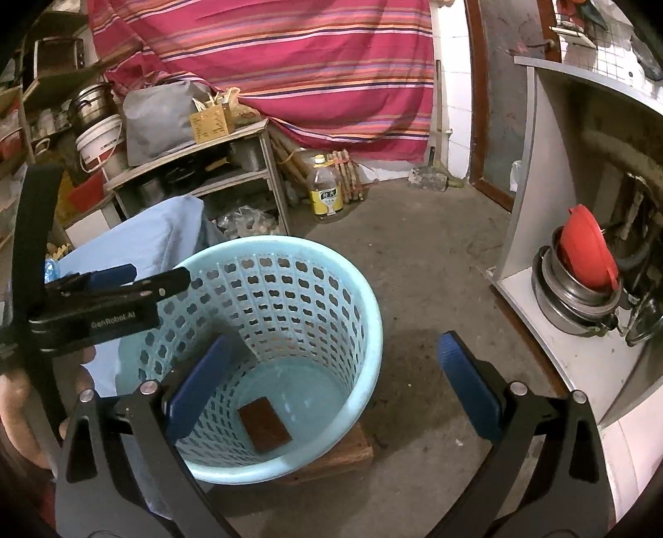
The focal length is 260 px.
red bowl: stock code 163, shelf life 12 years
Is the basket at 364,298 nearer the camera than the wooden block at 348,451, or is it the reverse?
basket
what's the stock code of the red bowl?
163
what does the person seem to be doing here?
it looks like they're using hand-held grippers to put brown blocks into a basket.
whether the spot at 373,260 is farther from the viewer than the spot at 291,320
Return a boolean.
true
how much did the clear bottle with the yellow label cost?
can't tell from the photo
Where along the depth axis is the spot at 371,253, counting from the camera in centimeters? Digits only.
107.5
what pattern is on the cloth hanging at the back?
horizontal stripes
